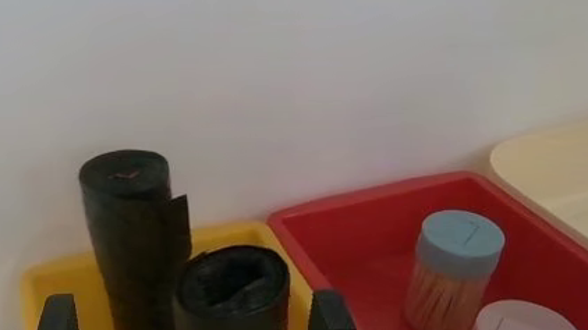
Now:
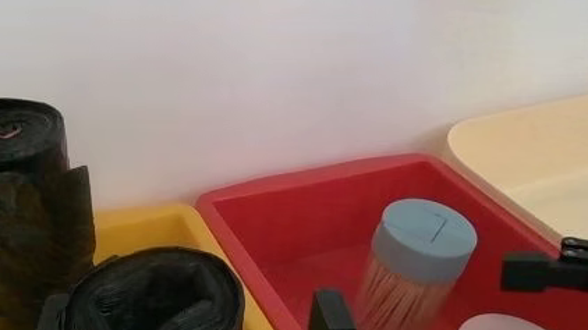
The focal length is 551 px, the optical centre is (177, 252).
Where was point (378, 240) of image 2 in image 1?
[419, 245]
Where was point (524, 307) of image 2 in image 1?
[558, 300]
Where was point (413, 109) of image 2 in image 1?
[456, 132]
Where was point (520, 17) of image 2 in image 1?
[552, 47]
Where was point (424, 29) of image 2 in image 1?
[459, 67]
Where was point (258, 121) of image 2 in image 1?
[316, 151]
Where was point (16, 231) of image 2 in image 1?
[137, 241]
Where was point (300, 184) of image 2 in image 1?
[355, 201]
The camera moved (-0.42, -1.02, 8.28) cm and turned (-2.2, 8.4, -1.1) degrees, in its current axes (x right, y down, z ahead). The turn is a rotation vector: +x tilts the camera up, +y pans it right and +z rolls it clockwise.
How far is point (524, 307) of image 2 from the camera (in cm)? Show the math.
Match in image 1: (558, 300)
Lens distortion: small
Corrected for the turn = (558, 300) rotated by (2.2, -8.4, 1.1) degrees = (447, 282)
Shift in x = 447 − 524 = -77 px
Pixels from centre = 447 − 177 = 270 px
Depth = (focal length × move right − pixels from centre × move ahead) ÷ shift = (551 × (-0.42) − 270 × 8.28) ÷ (-77) = (-231.42 − 2235.6) ÷ (-77) = -2467.02 ÷ (-77) = 32.0 cm
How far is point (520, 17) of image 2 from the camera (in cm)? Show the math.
Match in image 1: (552, 47)
Lens distortion: too large to triangulate
Estimated depth ≈ 37.6 cm
